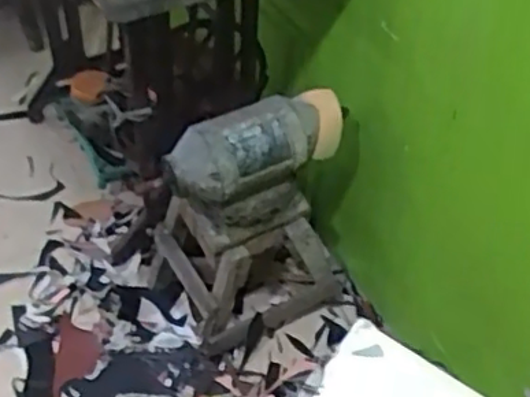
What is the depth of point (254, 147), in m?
1.17
